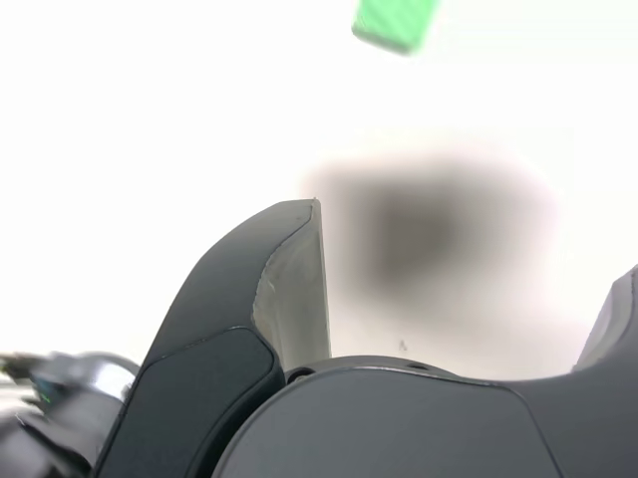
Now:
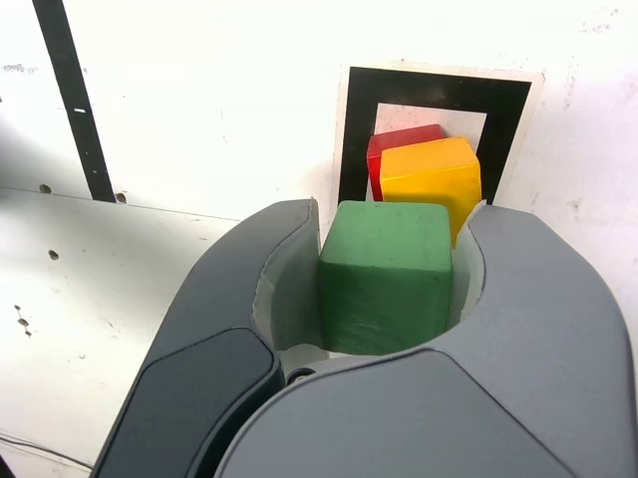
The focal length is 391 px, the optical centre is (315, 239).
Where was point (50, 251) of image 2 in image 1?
out of view
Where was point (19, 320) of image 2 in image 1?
out of view
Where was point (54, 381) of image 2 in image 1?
out of view
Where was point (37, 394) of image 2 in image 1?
out of view
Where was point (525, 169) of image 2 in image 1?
out of view
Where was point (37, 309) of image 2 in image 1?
out of view
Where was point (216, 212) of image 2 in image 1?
out of view
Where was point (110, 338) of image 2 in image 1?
out of view
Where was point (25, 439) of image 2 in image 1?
out of view
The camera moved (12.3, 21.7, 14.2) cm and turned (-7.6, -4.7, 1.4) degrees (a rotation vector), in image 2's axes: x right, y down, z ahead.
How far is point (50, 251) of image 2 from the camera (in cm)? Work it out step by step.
In image 1: out of view, so can't triangulate
Estimated depth ≈ 33.5 cm
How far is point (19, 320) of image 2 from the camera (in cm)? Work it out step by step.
In image 1: out of view, so can't triangulate
Estimated depth ≈ 39.7 cm
